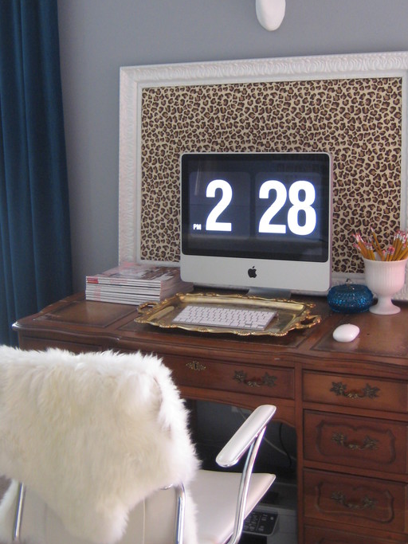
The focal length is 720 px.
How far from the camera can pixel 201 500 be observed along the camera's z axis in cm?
175

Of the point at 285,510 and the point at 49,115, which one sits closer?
the point at 285,510

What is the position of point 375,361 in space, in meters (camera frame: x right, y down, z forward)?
(0.43, 0.22, 1.81)

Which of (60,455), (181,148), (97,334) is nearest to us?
(60,455)

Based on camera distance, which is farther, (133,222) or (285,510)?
(133,222)

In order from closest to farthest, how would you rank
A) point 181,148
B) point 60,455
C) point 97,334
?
point 60,455 < point 97,334 < point 181,148

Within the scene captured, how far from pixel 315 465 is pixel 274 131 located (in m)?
1.10

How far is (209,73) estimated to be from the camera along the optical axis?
2474 mm

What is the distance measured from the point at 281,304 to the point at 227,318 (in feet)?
0.67

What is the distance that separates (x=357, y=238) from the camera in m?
2.21

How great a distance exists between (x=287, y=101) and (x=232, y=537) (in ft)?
4.58

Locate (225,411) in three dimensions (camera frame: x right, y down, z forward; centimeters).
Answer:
(8, 52, 273)

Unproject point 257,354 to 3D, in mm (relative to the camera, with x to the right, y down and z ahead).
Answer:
(143, 220, 1928)

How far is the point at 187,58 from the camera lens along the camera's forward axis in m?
2.55

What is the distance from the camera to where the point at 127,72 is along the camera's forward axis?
103 inches

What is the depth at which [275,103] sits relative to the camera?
2.40 m

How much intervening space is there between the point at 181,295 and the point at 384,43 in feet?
3.41

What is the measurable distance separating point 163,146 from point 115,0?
0.58 m

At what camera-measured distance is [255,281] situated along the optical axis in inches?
90.3

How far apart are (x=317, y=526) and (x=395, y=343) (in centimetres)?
54

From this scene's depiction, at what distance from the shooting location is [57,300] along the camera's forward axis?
288 cm

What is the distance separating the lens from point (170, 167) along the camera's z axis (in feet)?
8.54

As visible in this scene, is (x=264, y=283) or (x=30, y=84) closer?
(x=264, y=283)
